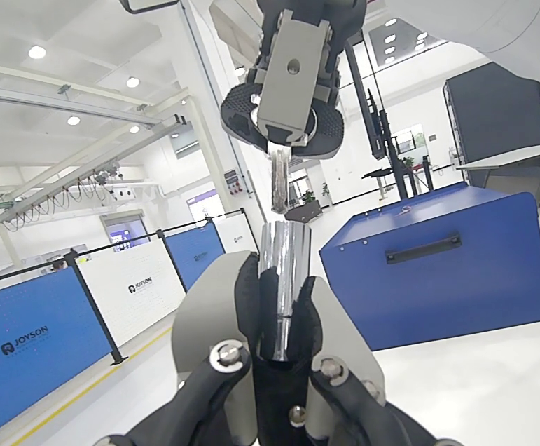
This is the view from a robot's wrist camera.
In camera coordinates, the point at x=347, y=430 has a depth of 72 mm.
In camera coordinates, the lock at x=283, y=273 has a depth of 120 mm.
In camera coordinates, the point at x=522, y=247 has a depth of 591 mm.
In camera coordinates, the point at x=455, y=367 has a depth of 489 mm.
In camera coordinates, the point at x=510, y=360 has a depth of 458 mm.
In camera coordinates, the point at x=18, y=179 has a depth of 6570 mm.
The camera sees the point at x=10, y=210 at a depth of 6034 mm.
The distance from the camera to the point at x=174, y=298 is 4459 mm.
